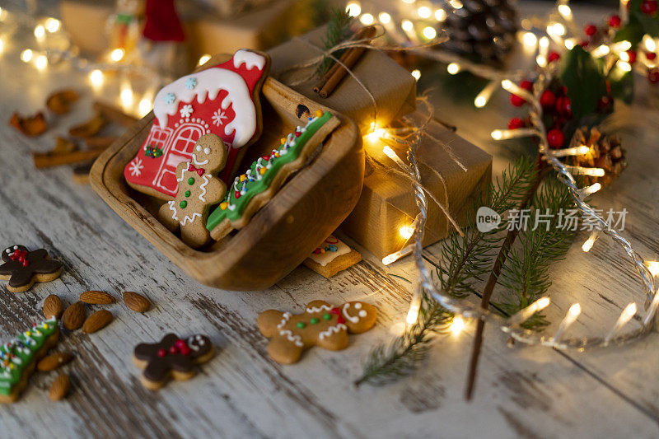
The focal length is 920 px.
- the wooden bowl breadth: 15.6 cm
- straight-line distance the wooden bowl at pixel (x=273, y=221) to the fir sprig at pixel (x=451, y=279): 13.3 cm
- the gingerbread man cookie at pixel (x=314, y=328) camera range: 60.1 cm
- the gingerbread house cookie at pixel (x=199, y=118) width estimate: 7.6 cm
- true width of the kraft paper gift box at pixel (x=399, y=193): 11.3 cm
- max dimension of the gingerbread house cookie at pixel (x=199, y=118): 13.6 cm
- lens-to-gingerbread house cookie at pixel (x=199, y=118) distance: 66.6 cm
